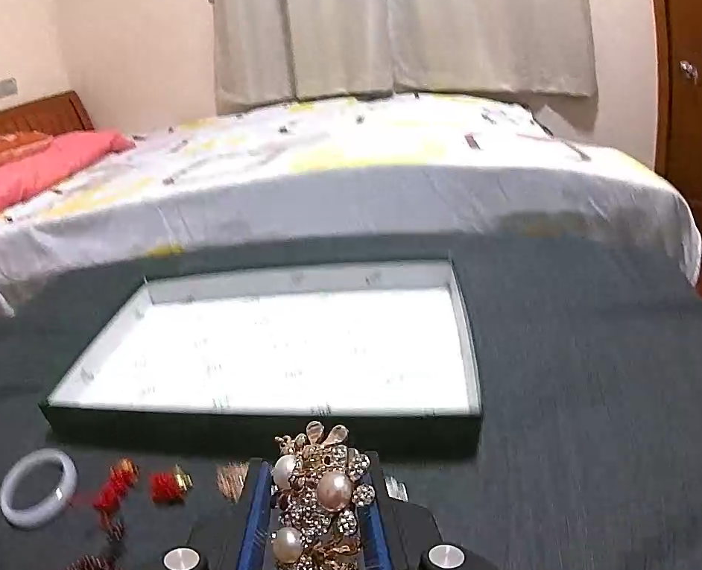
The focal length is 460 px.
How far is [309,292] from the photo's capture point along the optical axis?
45.8cm

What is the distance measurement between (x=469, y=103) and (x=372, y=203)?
1142mm

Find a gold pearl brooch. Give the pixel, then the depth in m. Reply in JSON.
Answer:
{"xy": [320, 515], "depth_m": 0.104}

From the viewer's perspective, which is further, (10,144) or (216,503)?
(10,144)

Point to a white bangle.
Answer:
(39, 489)

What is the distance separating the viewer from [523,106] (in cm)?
181.5

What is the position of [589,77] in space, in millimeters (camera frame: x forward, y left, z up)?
(1673, -1047, 952)

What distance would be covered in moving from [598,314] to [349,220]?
372mm

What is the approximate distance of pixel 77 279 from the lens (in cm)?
65.8

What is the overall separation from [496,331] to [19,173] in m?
1.50

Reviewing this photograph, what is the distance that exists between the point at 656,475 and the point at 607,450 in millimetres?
39

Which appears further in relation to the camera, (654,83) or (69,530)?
(654,83)

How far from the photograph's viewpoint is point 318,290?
456 millimetres

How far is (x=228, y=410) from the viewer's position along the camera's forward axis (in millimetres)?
267

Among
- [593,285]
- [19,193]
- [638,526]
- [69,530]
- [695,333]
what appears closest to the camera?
[638,526]

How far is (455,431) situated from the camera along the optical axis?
25.4cm

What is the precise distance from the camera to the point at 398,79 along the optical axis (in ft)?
6.00

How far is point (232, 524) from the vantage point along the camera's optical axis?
0.08 meters

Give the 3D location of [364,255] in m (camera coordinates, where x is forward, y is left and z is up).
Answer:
(0.574, -0.017, 0.037)
